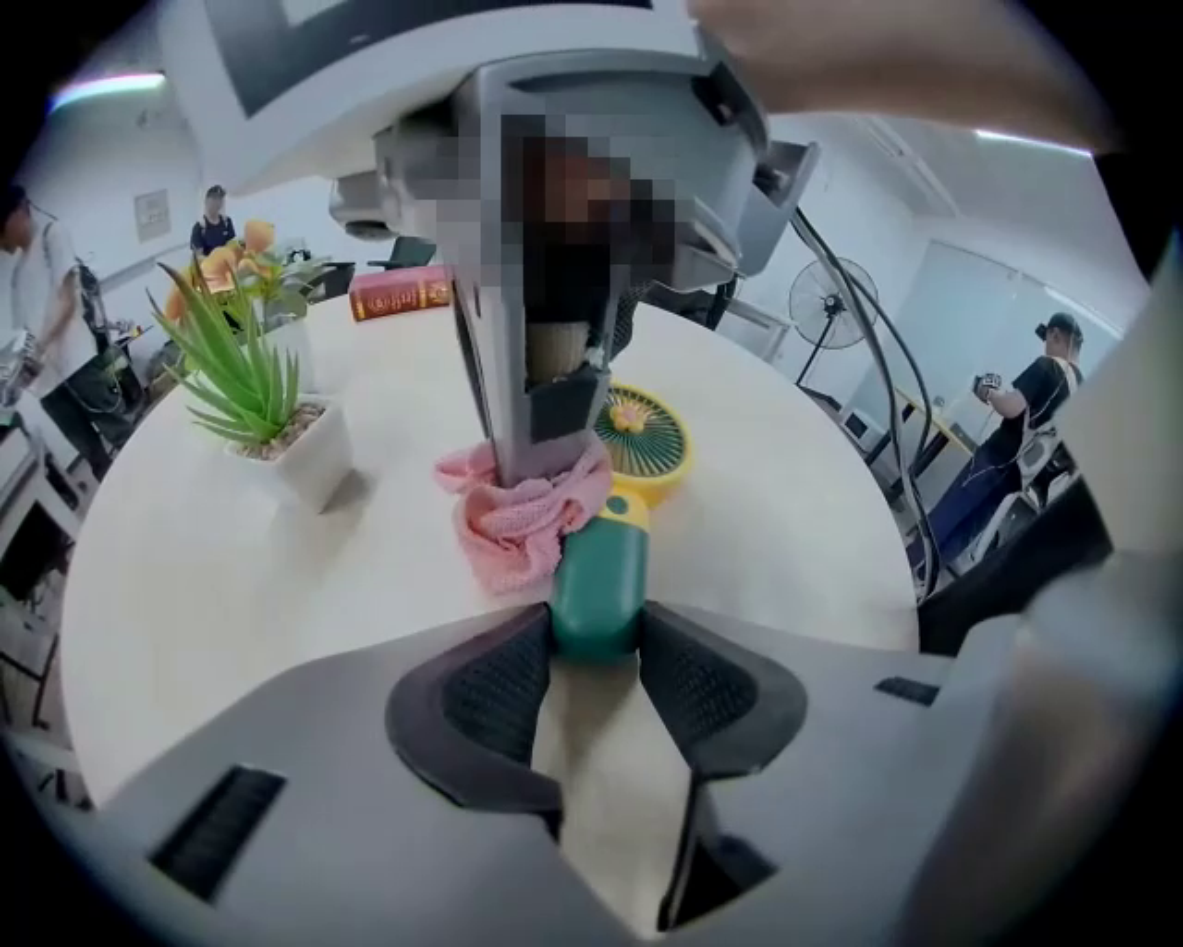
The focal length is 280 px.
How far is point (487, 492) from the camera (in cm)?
10.6
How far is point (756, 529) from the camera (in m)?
0.172
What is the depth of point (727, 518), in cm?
17.5
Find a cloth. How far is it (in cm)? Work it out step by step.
Position in the image: (520, 520)
Edge pixels: (457, 533), (610, 478)
Span in pixels = sqrt((610 - 457)^2 + (533 - 478)^2) = 163 px
Actual span: about 6.4 cm
Depth = focal length * actual span / span in pixels = 280 * 6.4 / 163 = 11.0 cm
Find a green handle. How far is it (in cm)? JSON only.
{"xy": [596, 590], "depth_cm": 8.1}
